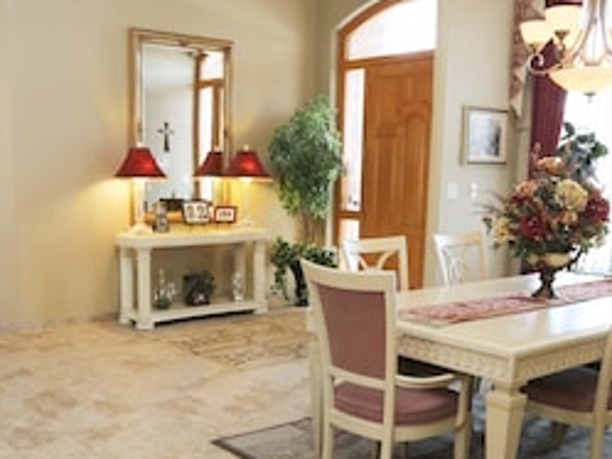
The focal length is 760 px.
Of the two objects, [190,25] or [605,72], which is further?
[190,25]

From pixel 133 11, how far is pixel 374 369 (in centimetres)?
482

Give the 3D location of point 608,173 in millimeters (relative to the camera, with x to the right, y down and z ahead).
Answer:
(2326, -408, 6185)

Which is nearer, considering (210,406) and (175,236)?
(210,406)

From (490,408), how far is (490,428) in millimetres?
79

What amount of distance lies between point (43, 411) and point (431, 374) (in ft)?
7.22

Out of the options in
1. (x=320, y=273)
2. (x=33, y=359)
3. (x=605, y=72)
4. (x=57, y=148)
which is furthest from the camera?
(x=57, y=148)

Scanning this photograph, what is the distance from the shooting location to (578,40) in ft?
12.9

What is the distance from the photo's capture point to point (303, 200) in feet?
24.3

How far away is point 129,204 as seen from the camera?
6.79m

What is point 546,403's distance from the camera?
330 centimetres

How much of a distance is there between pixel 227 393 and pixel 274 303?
122 inches

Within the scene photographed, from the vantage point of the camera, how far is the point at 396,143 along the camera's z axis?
734cm

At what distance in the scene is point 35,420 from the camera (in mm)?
4014

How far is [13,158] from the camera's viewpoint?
6.06 m

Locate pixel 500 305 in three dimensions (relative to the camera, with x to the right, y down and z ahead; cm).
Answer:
(90, 37, 363)

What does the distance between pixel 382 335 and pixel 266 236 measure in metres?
4.39

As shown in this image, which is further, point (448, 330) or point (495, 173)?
point (495, 173)

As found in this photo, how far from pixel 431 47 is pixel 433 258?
7.18 ft

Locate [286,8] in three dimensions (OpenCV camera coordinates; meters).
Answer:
(-0.22, -2.15, 7.82)

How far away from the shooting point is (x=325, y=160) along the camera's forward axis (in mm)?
7264

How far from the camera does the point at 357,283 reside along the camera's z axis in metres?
2.83

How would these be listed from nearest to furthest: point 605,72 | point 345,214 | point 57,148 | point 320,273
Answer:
point 320,273 → point 605,72 → point 57,148 → point 345,214
